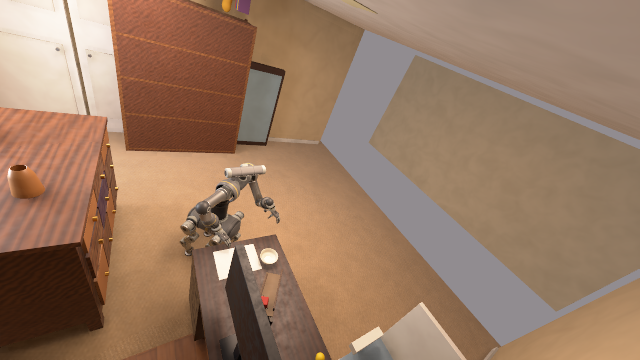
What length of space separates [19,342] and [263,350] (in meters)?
2.071

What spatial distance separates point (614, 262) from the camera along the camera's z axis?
3547mm

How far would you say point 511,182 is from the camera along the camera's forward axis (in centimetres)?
453.8

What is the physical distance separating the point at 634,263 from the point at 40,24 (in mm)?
8482

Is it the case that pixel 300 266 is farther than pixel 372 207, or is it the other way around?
pixel 372 207

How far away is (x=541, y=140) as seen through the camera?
416.4 centimetres

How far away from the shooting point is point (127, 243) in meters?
2.448

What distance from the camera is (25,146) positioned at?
5.296 ft

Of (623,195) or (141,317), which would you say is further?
(623,195)

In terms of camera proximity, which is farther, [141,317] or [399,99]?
[399,99]

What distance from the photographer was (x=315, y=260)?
313.0 cm

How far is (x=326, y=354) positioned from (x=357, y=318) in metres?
1.218

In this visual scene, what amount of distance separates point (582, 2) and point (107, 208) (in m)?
2.860

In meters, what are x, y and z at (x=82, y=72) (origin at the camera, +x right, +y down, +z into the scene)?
(-3.193, -1.445, 3.098)

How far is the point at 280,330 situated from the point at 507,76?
2.506 meters

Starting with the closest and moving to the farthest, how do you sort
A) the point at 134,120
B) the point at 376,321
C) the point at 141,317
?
the point at 141,317 < the point at 376,321 < the point at 134,120

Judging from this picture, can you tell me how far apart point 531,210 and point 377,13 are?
4.856 m

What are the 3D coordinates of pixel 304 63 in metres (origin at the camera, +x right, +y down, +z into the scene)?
(-0.304, -2.282, 4.513)

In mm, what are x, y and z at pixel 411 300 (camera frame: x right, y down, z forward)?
(1260, 1659, 3172)

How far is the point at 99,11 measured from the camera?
280.9 cm

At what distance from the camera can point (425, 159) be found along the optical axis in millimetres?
5963

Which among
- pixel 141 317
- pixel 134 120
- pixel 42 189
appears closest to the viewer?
pixel 42 189

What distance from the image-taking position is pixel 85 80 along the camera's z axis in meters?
3.162
